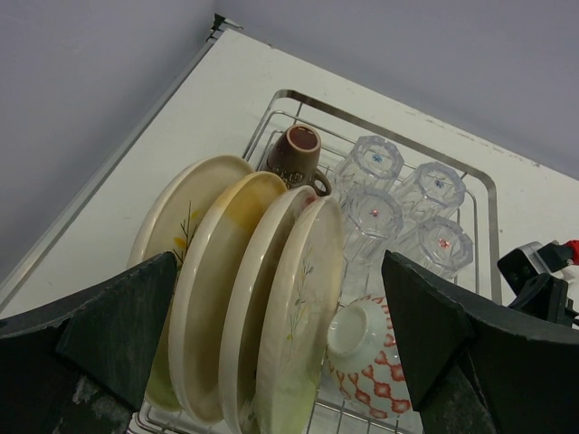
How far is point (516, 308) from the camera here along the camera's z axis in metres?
0.264

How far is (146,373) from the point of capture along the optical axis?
119 mm

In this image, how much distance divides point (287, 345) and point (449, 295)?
159 millimetres

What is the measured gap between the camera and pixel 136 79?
1.664 feet

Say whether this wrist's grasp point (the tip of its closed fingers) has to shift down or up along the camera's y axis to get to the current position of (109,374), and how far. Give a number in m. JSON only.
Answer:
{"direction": "down", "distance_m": 0.018}

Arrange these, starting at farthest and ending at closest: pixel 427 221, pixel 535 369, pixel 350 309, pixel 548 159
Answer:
pixel 548 159
pixel 427 221
pixel 350 309
pixel 535 369

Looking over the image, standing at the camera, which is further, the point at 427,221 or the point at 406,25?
the point at 406,25

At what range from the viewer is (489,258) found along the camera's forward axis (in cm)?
53.4

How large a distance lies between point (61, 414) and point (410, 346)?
0.318ft

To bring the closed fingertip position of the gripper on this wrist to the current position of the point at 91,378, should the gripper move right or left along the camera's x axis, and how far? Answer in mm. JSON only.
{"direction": "left", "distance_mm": 43}

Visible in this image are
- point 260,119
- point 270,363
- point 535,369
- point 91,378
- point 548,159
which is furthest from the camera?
point 548,159

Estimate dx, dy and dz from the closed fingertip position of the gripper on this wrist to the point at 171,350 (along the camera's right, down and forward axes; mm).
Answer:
(-65, 53, 59)

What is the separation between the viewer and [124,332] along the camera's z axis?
0.104m

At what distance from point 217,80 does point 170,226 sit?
1.391 feet

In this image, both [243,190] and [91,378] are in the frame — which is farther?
[243,190]

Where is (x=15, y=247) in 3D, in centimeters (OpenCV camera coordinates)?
(-31.3, 3.1, 39.0)

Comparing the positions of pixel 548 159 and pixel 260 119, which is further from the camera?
pixel 548 159

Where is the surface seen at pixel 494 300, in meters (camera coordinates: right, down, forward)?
(0.283, 0.115, 0.497)

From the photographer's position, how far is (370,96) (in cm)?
65.9

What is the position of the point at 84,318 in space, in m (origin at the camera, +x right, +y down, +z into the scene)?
(-0.051, 0.024, 0.084)

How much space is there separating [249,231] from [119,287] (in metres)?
0.160

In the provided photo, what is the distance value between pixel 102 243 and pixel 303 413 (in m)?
0.284

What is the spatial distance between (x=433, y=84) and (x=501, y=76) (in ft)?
0.368

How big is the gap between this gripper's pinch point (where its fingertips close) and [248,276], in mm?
63

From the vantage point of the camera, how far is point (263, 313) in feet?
0.719

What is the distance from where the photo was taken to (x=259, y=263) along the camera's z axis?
0.210 m

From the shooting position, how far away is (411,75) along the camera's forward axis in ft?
2.163
